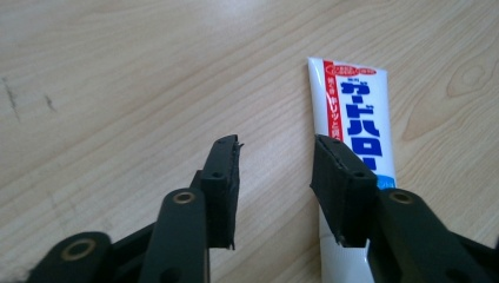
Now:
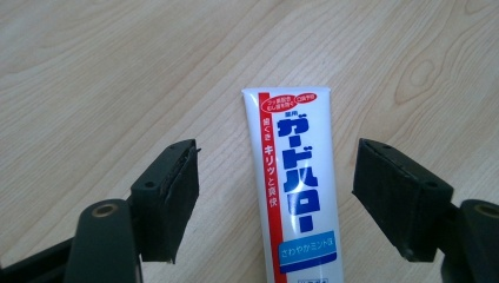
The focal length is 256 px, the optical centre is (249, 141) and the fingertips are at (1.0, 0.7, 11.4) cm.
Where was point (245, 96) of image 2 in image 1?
[309, 61]
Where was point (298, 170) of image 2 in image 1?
[360, 121]
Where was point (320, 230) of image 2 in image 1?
[382, 173]
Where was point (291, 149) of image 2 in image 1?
[354, 104]
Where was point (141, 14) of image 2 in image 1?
out of view
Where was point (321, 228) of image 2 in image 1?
[383, 171]
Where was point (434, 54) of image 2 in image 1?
[485, 62]
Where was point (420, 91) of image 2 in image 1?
[471, 89]
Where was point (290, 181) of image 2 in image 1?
[353, 127]
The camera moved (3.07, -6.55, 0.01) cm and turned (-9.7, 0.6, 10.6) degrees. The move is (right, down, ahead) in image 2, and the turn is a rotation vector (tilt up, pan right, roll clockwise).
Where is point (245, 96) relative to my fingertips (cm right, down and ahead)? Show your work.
Match in image 1: (309, 61)
Lens distortion: small
Corrected for the turn = (309, 61) rotated by (9.7, -0.6, -10.6) degrees = (290, 0)
Disparity in y = 0 − 96 = -96 px
Pixels from centre = 0 − 141 = -141 px
Depth = (focal length × move down − pixels from centre × move ahead) ÷ disparity = (256 × (-6.55) − (-141) × 0.01) ÷ (-96) = (-1676.8 − (-1.41)) ÷ (-96) = -1675.39 ÷ (-96) = 17.5 cm
Right of the camera = (x − centre x) × depth ÷ focal length = (245 − 249) × 17.5 ÷ 256 = -0.3 cm
Down from the camera = (y − centre y) × depth ÷ focal length = (96 − 141) × 17.5 ÷ 256 = -3.1 cm
From the fingertips = (right, down, depth) − fingertips = (-0.3, -3.1, 17.5) − (1.0, 0.7, 11.4) = (-1.3, -3.8, 6.1) cm
Between the fingers? no
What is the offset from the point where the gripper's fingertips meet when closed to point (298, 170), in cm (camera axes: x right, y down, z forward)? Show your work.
Match in image 1: (360, 121)
Lens distortion: small
Corrected for the turn = (360, 121) rotated by (9.7, -0.6, -10.6) degrees = (351, 56)
Disparity in y = 56 − 170 = -114 px
Pixels from centre = 56 − 141 = -85 px
Depth = (focal length × move down − pixels from centre × move ahead) ÷ disparity = (256 × (-6.55) − (-85) × 0.01) ÷ (-114) = (-1676.8 − (-0.85)) ÷ (-114) = -1675.95 ÷ (-114) = 14.7 cm
Right of the camera = (x − centre x) × depth ÷ focal length = (298 − 249) × 14.7 ÷ 256 = 2.8 cm
Down from the camera = (y − centre y) × depth ÷ focal length = (170 − 141) × 14.7 ÷ 256 = 1.7 cm
From the fingertips = (right, down, depth) − fingertips = (2.8, 1.7, 14.7) − (1.0, 0.7, 11.4) = (1.8, 1.0, 3.3) cm
Between the fingers? no
